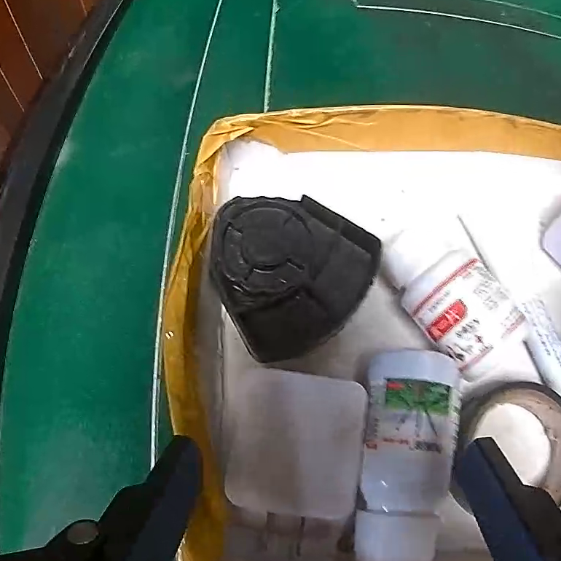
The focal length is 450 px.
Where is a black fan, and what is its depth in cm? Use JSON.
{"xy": [288, 280], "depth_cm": 16.1}
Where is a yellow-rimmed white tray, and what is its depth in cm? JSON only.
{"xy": [412, 122], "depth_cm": 18.0}
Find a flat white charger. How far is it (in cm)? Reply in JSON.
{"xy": [296, 441], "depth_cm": 14.8}
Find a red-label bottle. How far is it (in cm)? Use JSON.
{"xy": [449, 296], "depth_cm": 15.7}
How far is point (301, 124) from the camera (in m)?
0.18
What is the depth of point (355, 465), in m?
0.14
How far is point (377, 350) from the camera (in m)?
0.18
